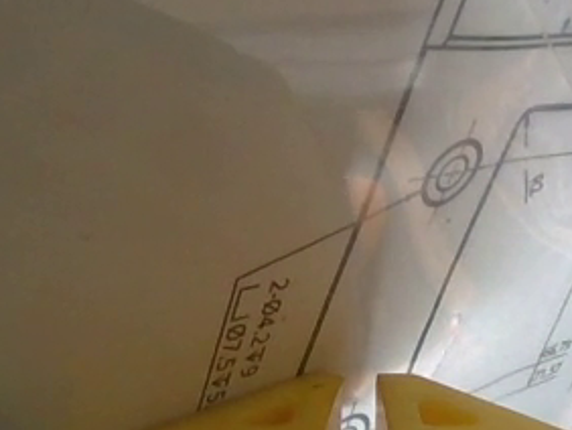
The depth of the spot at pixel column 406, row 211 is 0.084 m.
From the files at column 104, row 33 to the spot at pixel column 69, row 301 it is 0.023 m.
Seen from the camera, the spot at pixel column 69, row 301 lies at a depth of 0.065 m.
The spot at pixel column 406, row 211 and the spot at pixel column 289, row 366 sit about 0.021 m from each other.
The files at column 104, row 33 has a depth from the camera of 0.052 m.
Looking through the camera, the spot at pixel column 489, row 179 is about 0.090 m away.
